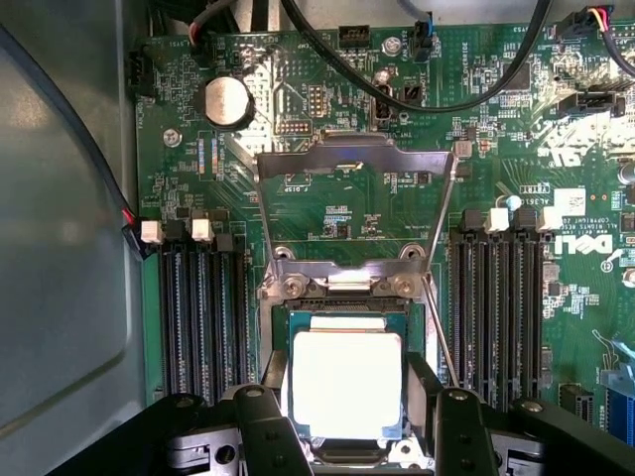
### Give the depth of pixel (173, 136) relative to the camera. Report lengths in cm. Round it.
17 centimetres

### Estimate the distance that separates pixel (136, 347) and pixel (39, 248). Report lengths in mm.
69 millimetres

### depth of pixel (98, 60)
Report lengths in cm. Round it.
15 centimetres

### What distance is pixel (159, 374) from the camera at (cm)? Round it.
17 centimetres

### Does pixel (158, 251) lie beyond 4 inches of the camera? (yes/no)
Yes

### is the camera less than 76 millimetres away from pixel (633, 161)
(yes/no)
No

